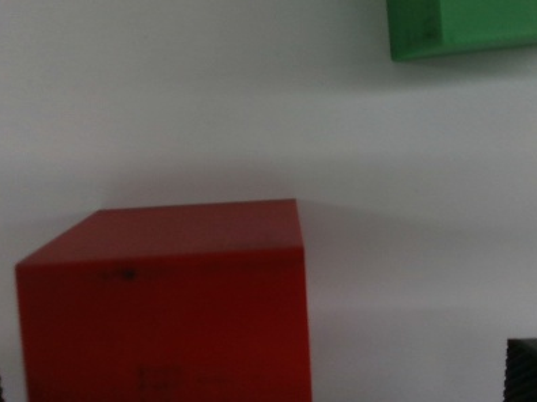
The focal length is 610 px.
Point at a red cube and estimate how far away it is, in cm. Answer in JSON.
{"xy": [167, 299], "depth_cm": 11.1}
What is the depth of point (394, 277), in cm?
16.8
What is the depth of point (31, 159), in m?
0.168
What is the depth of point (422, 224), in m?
0.166
